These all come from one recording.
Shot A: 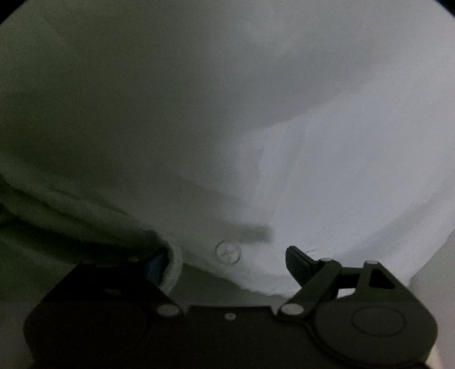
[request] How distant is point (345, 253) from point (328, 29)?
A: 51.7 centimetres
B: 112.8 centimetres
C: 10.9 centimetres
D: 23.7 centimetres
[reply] D
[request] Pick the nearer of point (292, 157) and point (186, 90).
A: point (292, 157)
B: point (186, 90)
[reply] B
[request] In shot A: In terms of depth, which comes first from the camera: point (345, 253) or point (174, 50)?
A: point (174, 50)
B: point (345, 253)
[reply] A
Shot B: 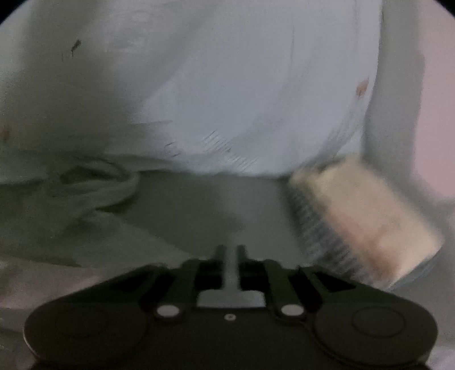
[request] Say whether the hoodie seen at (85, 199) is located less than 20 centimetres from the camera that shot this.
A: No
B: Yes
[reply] A
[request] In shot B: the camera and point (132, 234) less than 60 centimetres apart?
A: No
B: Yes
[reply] B
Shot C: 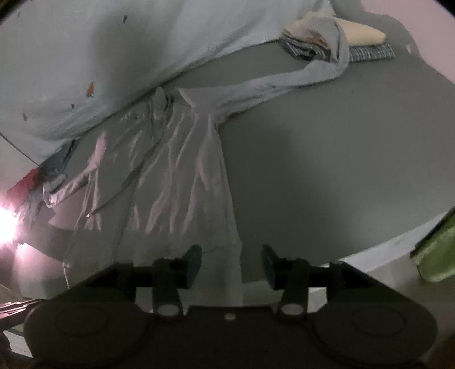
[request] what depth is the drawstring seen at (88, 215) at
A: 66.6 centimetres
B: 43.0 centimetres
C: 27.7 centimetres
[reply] B
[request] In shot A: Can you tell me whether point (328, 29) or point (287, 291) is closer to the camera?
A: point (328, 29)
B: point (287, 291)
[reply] A
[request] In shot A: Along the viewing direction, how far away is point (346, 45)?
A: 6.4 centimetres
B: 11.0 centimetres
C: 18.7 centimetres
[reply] B
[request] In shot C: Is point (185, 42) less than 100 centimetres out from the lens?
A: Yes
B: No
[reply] A
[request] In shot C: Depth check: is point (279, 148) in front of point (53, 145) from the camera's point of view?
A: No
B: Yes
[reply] B
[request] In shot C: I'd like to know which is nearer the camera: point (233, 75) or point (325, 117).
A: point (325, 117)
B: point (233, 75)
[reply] A
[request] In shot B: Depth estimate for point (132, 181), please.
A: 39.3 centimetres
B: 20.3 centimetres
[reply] A
